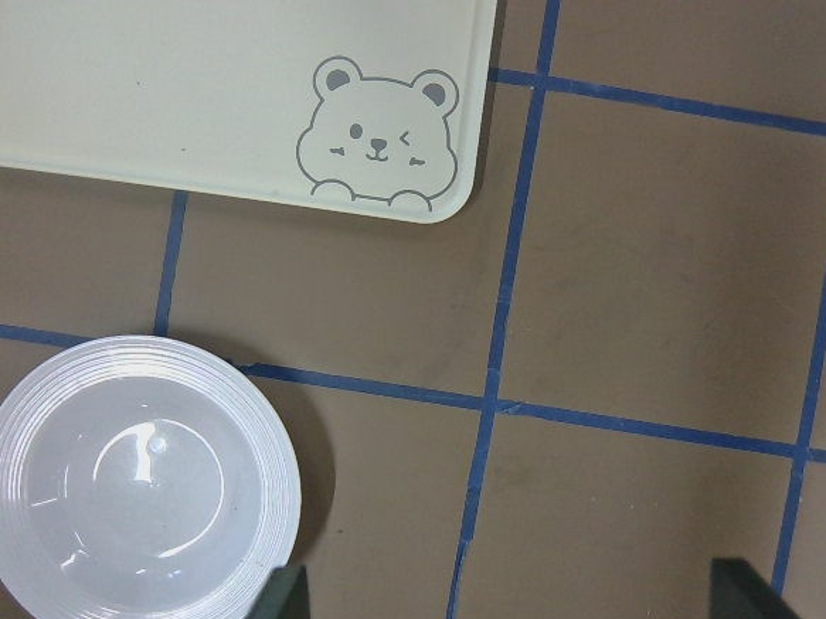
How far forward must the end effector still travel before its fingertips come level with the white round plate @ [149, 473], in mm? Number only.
314

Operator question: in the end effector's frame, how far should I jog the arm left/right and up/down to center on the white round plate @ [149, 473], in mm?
238 left; 69 down

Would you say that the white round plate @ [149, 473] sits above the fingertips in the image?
yes

